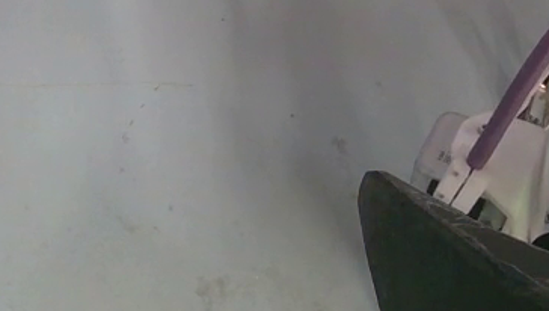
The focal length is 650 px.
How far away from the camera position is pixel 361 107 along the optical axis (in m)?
0.501

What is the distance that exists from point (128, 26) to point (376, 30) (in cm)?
20.7

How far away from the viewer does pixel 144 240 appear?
39.1 centimetres

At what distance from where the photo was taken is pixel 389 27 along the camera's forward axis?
1.809 ft

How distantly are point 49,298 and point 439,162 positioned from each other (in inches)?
8.66

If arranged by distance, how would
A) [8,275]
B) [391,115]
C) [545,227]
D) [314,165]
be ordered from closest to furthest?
[545,227], [8,275], [314,165], [391,115]

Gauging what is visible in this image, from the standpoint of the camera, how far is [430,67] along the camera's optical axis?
0.548m

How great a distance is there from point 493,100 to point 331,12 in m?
0.151

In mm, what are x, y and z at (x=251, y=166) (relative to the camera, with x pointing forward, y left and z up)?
(442, 17, -7)

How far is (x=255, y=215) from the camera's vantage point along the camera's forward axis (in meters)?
0.428

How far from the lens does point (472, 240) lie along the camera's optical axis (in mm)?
107

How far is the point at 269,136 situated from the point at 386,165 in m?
0.090

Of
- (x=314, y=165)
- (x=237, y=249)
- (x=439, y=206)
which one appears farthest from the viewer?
(x=314, y=165)

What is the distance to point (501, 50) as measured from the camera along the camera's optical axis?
23.18 inches

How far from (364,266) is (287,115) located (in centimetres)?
11.6

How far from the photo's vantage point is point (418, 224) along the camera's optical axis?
4.68 inches

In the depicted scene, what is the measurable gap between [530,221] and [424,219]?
0.660ft

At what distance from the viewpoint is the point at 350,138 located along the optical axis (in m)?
0.484

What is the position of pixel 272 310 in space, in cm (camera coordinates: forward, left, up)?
(40.4, 0.3, -9.3)

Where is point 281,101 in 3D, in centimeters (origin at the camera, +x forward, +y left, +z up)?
(47.6, -0.3, 3.9)

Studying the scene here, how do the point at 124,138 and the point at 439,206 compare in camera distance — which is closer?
the point at 439,206

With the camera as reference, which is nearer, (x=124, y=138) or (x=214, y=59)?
(x=124, y=138)

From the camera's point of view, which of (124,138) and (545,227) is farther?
(124,138)
